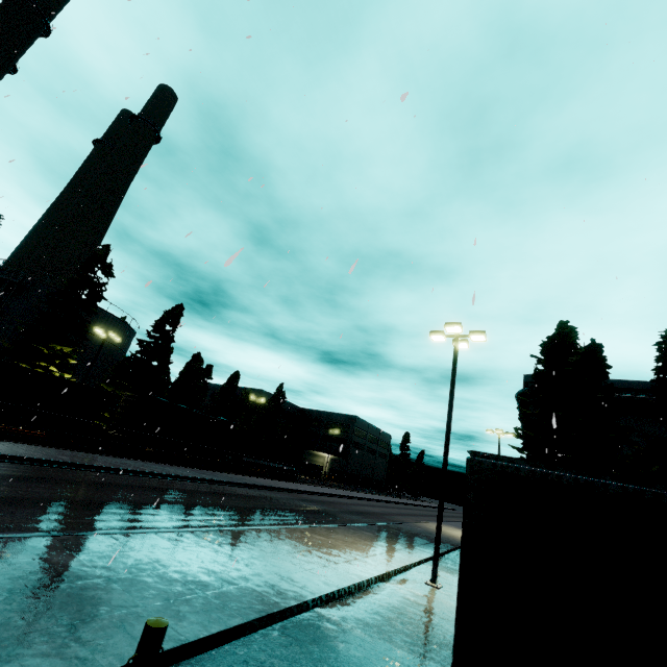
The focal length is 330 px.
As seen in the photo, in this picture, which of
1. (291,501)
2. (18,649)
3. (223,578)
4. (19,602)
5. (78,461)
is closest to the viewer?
(18,649)

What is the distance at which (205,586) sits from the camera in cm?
703

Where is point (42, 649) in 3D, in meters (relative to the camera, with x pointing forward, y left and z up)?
(4.14, 3.62, -3.93)

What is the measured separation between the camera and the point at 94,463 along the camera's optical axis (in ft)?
63.9

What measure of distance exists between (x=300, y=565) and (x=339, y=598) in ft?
5.36

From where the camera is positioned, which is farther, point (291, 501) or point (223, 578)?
point (291, 501)

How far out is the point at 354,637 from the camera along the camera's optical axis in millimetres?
6809

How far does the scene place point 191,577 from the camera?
7.26m

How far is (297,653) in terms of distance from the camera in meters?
5.73

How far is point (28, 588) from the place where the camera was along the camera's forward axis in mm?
5379

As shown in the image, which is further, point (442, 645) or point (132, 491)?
point (132, 491)

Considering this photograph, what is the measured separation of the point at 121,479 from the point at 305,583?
14.3 meters

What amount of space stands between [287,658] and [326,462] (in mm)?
64308

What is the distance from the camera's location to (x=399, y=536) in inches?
804

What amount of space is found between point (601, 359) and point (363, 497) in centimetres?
3703

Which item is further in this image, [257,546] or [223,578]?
[257,546]

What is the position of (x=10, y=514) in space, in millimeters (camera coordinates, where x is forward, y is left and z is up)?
(9141, 8841, -4956)

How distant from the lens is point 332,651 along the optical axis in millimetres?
6070

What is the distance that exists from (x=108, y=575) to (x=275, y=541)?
6655mm

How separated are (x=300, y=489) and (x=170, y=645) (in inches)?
1328

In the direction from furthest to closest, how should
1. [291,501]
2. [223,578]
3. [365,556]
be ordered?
[291,501], [365,556], [223,578]

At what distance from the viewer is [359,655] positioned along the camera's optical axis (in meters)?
6.18

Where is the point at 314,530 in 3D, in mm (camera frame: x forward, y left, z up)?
(15602, 902, -9239)
